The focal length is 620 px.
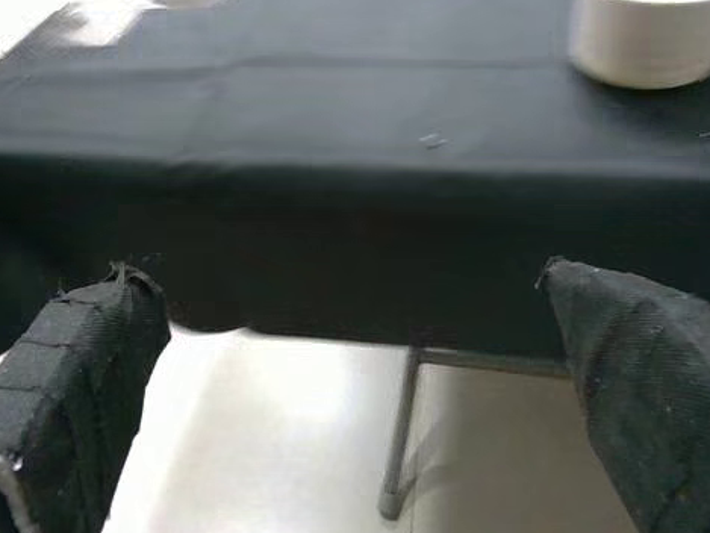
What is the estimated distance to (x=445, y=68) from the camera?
279 millimetres

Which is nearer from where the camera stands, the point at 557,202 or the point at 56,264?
the point at 557,202

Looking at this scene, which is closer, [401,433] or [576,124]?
[576,124]

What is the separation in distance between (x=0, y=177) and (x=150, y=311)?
23.1 cm

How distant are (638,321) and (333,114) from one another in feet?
0.66

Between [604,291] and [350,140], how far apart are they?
173 mm

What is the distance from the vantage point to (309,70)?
29.4 centimetres

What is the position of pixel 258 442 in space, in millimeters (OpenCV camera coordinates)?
(-148, 266, 938)

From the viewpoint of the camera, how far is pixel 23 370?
6.8 centimetres

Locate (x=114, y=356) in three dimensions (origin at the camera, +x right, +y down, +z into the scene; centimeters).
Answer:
(-3.2, 1.2, 8.1)

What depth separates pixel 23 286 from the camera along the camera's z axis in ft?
1.03

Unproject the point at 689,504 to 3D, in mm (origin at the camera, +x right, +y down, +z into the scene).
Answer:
(37, 27, 73)

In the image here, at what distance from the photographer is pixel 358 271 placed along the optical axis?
25.8 cm

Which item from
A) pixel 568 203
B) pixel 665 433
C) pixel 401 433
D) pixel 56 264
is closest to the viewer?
pixel 665 433

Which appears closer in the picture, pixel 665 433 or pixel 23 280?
pixel 665 433

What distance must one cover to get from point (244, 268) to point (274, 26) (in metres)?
0.15

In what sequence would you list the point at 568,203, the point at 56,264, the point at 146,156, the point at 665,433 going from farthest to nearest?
the point at 56,264 → the point at 146,156 → the point at 568,203 → the point at 665,433

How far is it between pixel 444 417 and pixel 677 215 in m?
0.74

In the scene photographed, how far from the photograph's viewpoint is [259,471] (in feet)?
2.97

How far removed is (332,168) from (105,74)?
0.16 m

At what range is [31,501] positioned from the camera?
6.3cm

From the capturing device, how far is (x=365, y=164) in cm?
23.8

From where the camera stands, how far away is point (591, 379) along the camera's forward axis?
93mm
